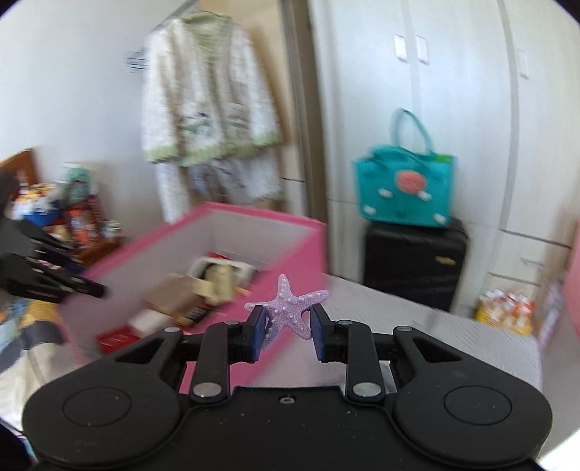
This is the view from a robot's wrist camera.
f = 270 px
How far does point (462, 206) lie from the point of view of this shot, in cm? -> 81.4 centimetres
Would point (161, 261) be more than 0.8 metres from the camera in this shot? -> no
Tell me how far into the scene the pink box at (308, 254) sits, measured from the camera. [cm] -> 30.9 centimetres
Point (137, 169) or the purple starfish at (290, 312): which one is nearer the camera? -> the purple starfish at (290, 312)
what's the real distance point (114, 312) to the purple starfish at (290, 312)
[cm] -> 30.6 centimetres
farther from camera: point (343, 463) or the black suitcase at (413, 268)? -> the black suitcase at (413, 268)
